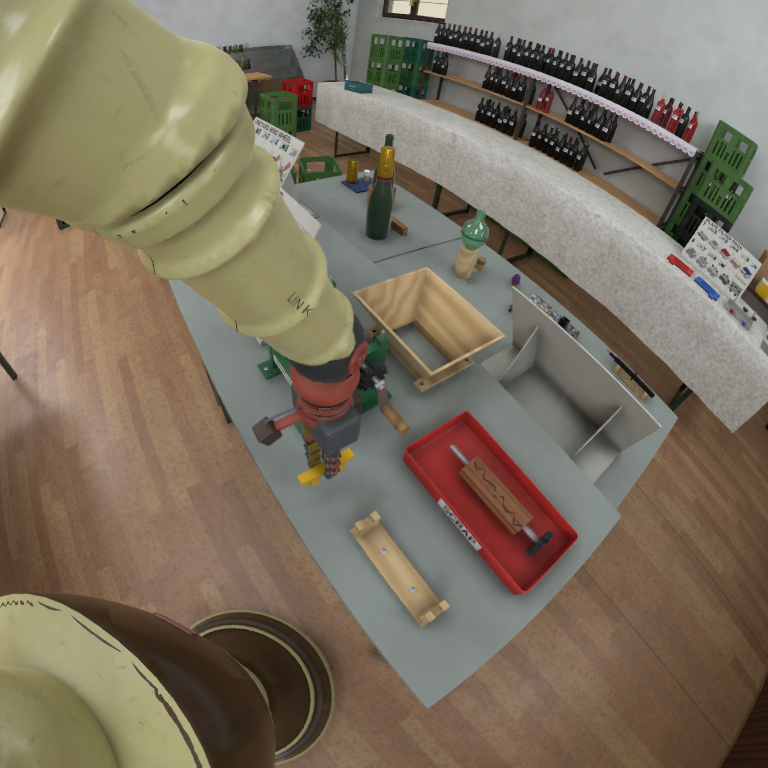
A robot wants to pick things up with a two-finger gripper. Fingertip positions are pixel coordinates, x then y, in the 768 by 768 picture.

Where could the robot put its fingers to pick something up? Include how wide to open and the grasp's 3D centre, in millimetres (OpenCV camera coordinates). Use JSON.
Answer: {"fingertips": [[382, 590], [419, 561]], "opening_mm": 79, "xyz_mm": [28, 309, 577]}

